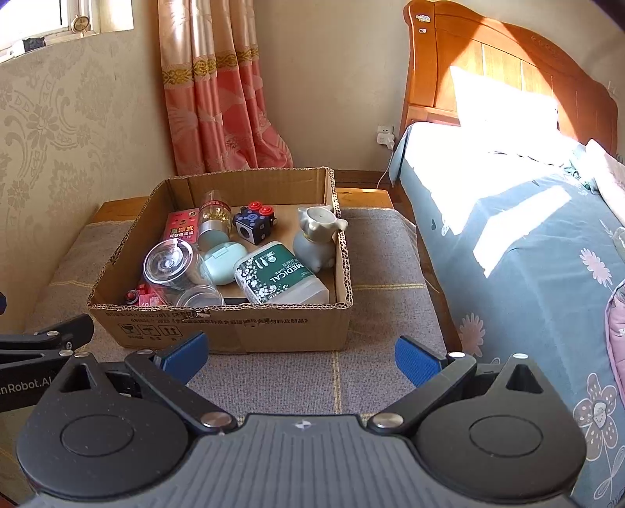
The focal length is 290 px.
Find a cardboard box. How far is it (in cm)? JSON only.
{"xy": [235, 328], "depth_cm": 24.7}
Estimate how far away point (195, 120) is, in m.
0.77
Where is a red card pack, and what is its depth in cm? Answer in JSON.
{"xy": [181, 226], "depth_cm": 38.9}
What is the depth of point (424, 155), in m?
1.02
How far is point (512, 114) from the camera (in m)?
0.96
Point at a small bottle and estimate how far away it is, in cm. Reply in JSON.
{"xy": [215, 215], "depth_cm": 35.1}
